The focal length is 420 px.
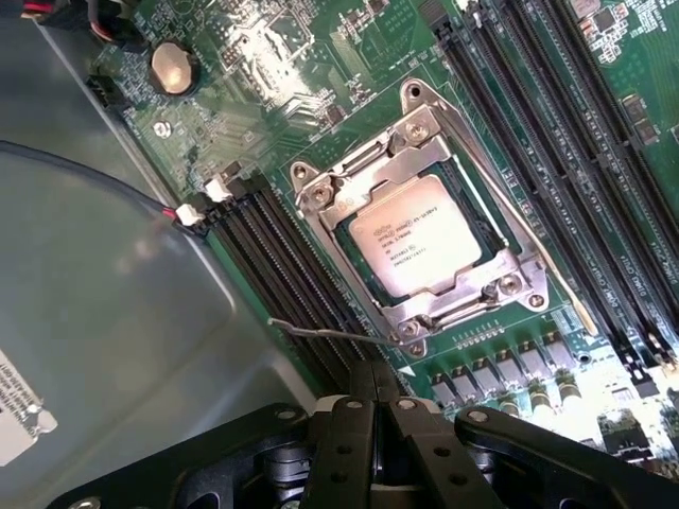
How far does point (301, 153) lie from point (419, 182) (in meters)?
0.052

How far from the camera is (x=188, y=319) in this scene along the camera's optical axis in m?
0.181

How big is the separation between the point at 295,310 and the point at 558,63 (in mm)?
145

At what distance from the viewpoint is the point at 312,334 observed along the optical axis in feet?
0.671

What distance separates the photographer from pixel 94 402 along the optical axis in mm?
134

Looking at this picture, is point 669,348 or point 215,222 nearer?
point 669,348

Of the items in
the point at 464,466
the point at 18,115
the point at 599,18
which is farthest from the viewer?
the point at 18,115

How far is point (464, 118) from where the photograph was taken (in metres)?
0.152

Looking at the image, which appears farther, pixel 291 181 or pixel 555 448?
pixel 291 181

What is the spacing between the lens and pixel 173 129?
0.631 ft

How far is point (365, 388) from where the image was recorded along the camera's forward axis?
12.8 cm

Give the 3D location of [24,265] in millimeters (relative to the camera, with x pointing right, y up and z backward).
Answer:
(-103, -2, -136)

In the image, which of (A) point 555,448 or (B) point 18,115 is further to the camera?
(B) point 18,115

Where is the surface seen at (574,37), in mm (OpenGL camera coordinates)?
(76, 71, -133)

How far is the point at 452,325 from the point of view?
17.9 centimetres

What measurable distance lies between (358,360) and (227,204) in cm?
9.5

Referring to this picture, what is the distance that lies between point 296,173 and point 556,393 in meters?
0.148

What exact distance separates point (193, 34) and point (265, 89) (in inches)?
1.53

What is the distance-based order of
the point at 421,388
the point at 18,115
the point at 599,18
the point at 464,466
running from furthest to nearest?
the point at 421,388
the point at 18,115
the point at 599,18
the point at 464,466

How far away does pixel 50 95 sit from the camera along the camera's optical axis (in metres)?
0.174

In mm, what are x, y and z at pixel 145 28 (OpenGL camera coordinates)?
(-84, 100, -179)

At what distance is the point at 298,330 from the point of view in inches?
8.13

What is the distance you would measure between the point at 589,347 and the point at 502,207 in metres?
0.069
